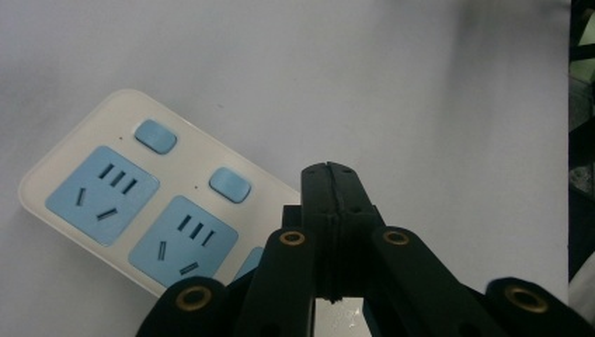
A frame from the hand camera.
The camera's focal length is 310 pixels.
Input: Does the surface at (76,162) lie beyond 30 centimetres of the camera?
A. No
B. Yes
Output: A
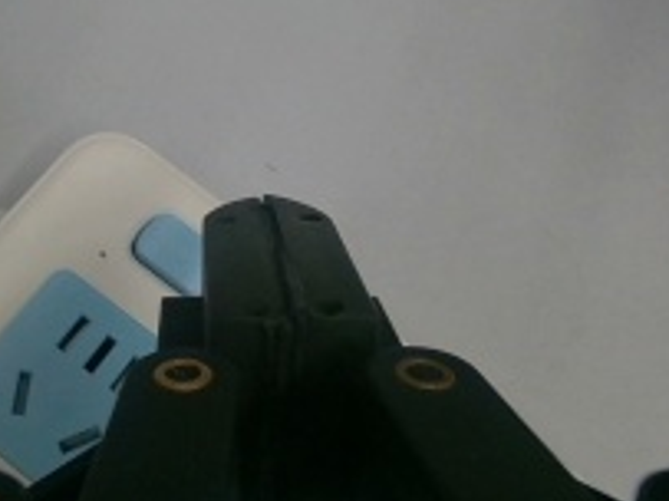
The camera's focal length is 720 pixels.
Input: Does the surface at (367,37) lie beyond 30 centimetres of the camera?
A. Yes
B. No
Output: B
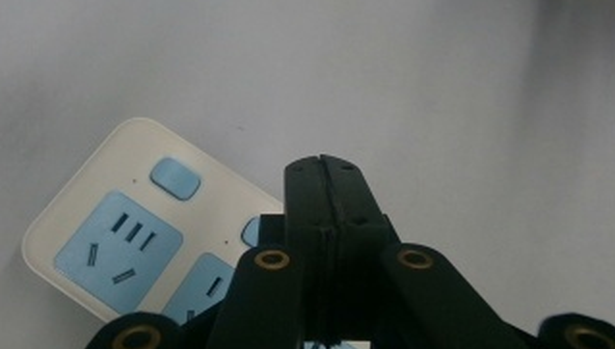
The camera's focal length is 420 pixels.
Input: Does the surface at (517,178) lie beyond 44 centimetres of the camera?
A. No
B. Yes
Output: A
